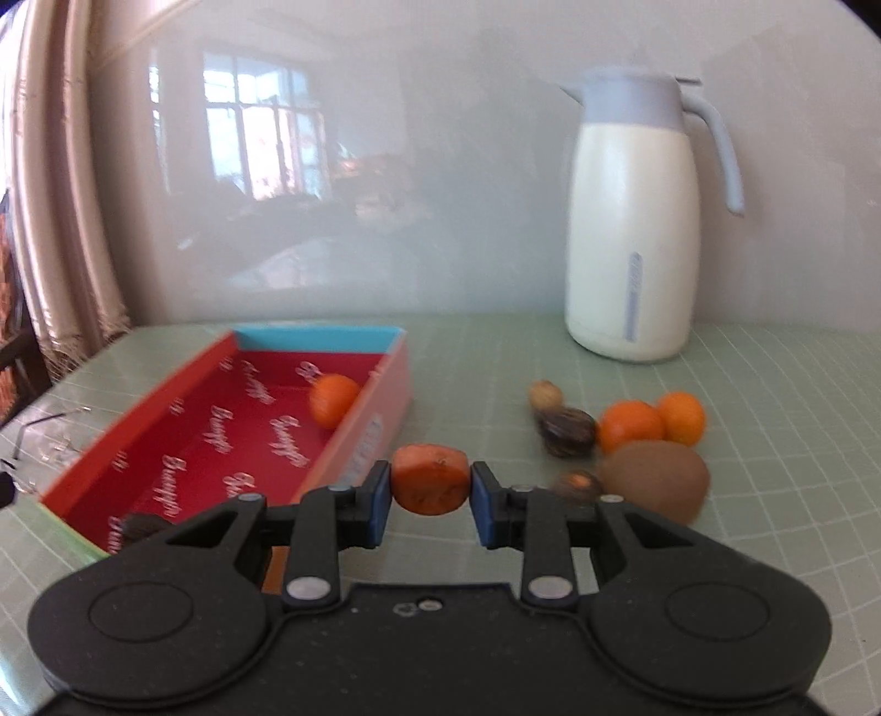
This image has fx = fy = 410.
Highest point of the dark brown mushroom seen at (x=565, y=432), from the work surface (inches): 1
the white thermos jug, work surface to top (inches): 10
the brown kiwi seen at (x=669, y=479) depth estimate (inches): 7
